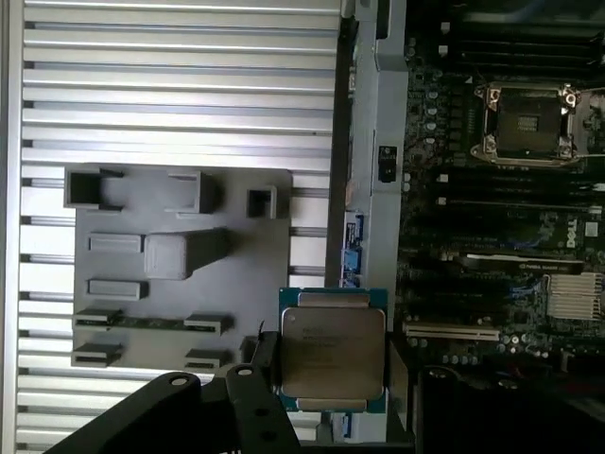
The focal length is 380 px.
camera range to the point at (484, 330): 34.1 centimetres
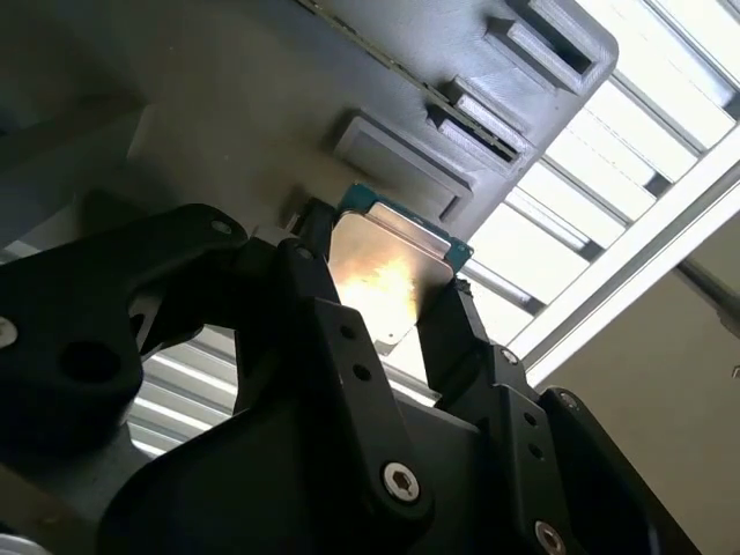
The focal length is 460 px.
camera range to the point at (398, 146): 17.7 centimetres
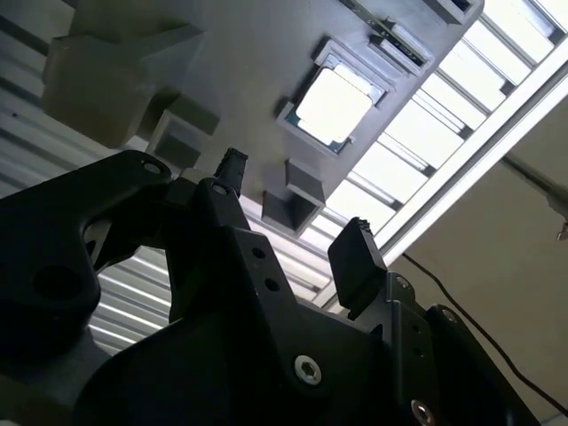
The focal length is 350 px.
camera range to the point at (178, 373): 6.0 centimetres
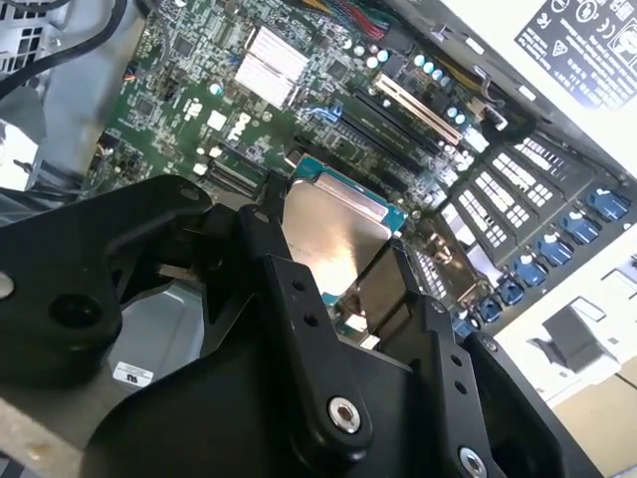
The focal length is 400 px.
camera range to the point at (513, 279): 27.7 centimetres
